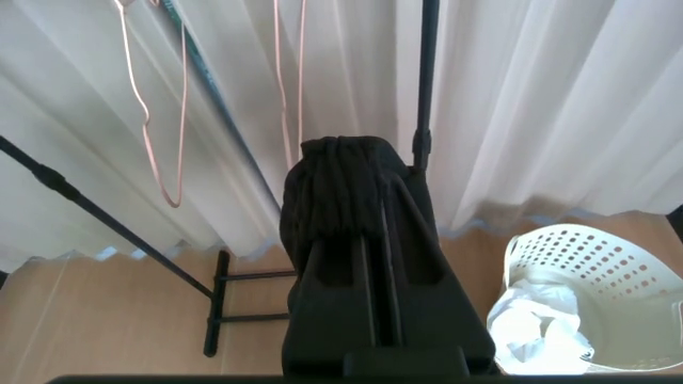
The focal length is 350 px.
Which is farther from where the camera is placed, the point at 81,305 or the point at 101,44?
the point at 81,305

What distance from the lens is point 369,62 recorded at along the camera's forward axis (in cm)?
71.9

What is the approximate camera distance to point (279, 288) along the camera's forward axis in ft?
4.45

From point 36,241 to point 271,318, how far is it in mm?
1030

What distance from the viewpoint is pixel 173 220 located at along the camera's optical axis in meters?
1.24

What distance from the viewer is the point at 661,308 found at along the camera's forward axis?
0.90 metres

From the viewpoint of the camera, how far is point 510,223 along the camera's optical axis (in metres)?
1.28

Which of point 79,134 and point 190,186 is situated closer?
point 79,134

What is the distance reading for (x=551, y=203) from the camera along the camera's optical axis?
4.049 feet

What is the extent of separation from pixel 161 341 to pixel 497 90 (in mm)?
1403

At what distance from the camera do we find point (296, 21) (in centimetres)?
61.2

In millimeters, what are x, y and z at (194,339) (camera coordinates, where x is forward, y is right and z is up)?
(1290, -547, -551)

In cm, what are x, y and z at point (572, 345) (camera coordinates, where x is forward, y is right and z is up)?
(81.4, 54.7, -36.0)

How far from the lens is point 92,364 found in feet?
4.25

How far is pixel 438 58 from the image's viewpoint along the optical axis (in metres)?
0.75

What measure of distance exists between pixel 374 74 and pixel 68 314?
158.1 cm

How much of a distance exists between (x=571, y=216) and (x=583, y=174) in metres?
0.33

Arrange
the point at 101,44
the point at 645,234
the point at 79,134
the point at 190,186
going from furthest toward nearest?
the point at 645,234 → the point at 190,186 → the point at 79,134 → the point at 101,44

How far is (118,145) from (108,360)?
907 millimetres

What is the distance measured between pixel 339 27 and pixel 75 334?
155.5cm

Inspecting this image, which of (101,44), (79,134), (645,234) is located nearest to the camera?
(101,44)

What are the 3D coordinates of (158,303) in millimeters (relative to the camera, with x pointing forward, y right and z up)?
(1394, -739, -449)

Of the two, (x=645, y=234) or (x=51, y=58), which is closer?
(x=51, y=58)
